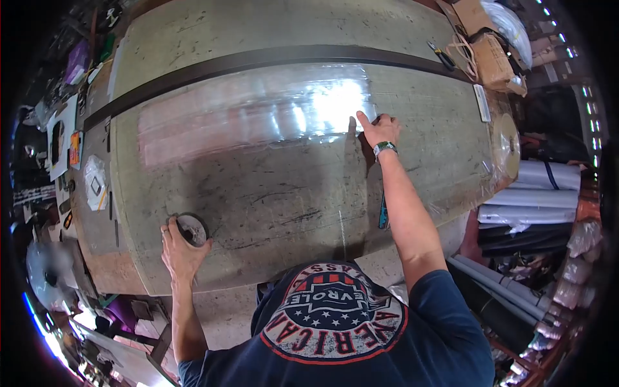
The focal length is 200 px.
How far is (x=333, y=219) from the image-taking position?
0.510 m

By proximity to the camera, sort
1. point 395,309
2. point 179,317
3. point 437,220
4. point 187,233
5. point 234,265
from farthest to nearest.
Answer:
point 437,220
point 234,265
point 187,233
point 179,317
point 395,309

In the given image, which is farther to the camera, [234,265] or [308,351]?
[234,265]

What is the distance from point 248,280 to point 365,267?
118.7cm

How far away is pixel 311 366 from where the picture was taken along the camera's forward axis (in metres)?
0.153

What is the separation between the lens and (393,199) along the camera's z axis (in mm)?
373

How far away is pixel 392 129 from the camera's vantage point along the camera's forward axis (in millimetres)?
431

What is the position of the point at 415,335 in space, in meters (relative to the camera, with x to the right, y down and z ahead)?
(0.131, 0.185, 0.179)

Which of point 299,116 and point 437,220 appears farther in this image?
point 437,220

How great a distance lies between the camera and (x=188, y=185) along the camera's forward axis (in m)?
0.416

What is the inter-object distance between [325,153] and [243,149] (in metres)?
0.199

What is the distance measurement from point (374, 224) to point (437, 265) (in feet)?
0.873

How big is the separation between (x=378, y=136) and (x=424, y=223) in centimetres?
21.2

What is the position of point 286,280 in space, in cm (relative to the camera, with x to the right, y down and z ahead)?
(-6.0, 19.7, 40.4)

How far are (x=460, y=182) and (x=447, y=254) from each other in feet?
4.781

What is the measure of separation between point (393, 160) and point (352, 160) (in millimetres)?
140

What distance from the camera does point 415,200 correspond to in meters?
0.348

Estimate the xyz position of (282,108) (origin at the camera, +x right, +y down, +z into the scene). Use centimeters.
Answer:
(-7.6, -20.2, 45.2)

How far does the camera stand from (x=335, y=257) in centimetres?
51.6

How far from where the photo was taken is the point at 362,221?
52.8cm

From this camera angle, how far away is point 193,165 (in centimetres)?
41.5

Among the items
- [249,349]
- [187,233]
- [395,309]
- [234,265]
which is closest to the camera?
[249,349]

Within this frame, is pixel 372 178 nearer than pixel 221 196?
No
